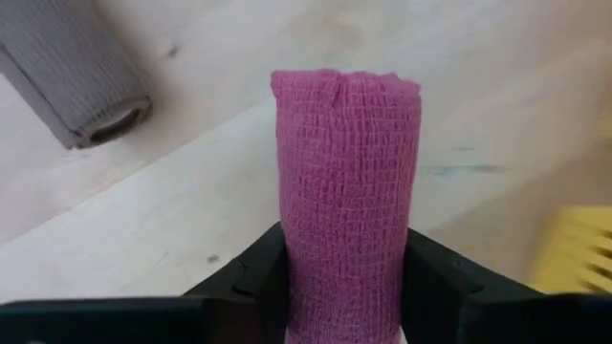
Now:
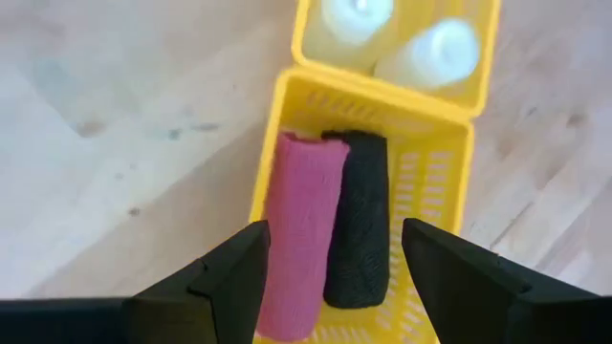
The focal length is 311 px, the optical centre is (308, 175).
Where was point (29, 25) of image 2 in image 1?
[340, 20]
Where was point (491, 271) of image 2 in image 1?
on the gripper
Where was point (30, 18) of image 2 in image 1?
[343, 12]
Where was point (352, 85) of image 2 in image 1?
out of view
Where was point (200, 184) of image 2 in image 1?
[475, 230]
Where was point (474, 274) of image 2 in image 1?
on the gripper
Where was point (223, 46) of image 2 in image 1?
[552, 59]
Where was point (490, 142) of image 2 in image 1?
out of view
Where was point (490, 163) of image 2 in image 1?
out of view
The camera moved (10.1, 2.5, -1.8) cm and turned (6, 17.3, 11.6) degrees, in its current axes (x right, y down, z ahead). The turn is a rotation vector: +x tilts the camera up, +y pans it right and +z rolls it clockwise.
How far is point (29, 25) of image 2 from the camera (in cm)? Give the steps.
In image 1: (340, 20)
Lens distortion: small
Without the rotation = (340, 20) rotated by (-6, -17.3, -11.6) degrees = (218, 61)
Parallax in x = 218 − 29 = 189 px
Pixels from centre = 218 − 308 = -90 px
Depth = (focal length × move right − pixels from centre × move ahead) ÷ parallax = (311 × 10.1 − (-90) × (-1.8)) ÷ 189 = (3141.1 − 162) ÷ 189 = 2979.1 ÷ 189 = 15.8 cm
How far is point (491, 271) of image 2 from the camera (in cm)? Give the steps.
In image 1: it moves with the camera, so can't triangulate
Depth ≈ 6.5 cm
